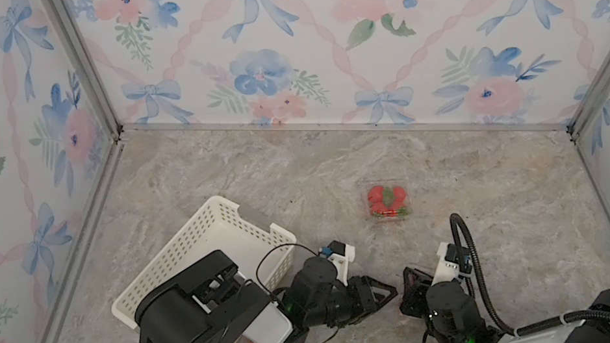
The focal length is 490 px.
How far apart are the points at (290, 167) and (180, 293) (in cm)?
63.9
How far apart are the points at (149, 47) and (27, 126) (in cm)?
31.3
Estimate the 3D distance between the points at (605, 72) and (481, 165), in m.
0.348
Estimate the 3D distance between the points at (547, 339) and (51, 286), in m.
0.925
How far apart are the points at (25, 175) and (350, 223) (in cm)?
64.7
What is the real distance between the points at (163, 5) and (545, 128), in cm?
97.5
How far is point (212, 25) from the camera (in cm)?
104.8
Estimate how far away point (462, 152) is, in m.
1.194
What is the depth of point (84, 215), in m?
1.125
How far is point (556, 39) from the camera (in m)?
1.074
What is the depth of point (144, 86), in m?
1.179
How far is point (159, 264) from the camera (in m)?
0.918
